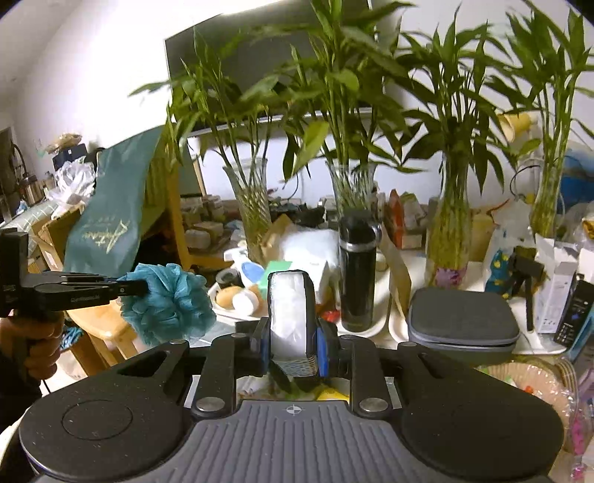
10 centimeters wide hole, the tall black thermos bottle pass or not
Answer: Yep.
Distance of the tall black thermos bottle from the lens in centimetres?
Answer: ~42.6 centimeters.
